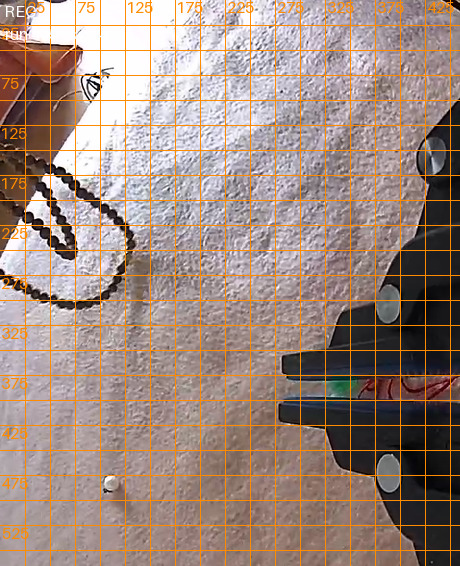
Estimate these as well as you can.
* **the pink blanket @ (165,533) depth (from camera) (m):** 0.22
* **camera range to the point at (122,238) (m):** 0.32
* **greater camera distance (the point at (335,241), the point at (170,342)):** point at (170,342)
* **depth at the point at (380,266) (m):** 0.19
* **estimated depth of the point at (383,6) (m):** 0.23
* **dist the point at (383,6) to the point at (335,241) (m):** 0.15
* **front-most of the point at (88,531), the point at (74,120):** point at (88,531)
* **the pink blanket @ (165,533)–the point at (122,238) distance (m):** 0.19
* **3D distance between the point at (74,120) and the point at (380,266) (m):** 1.28
